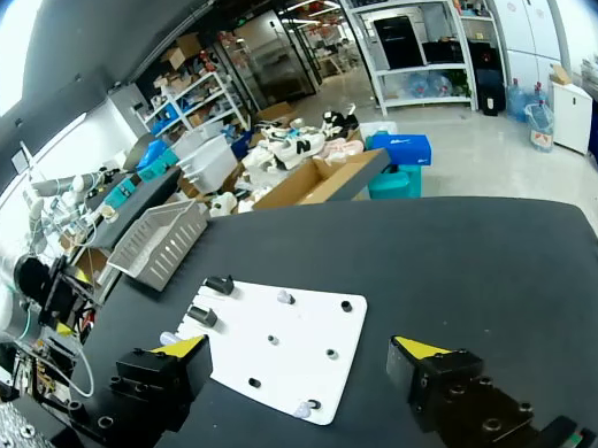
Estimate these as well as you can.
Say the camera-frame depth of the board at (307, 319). 28.3 cm.
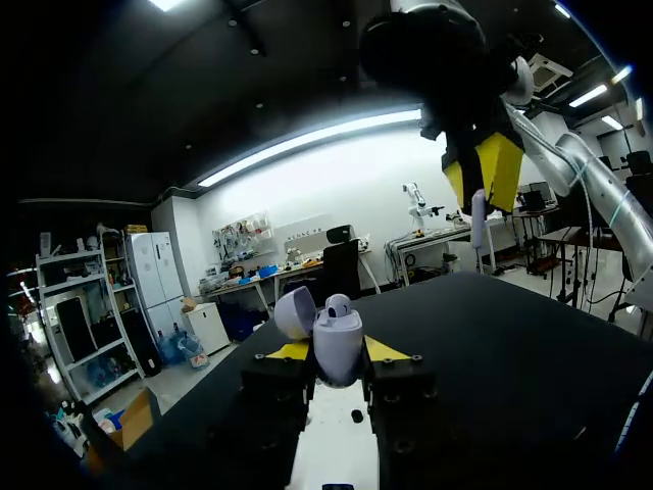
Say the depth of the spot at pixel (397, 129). 288.7 cm.
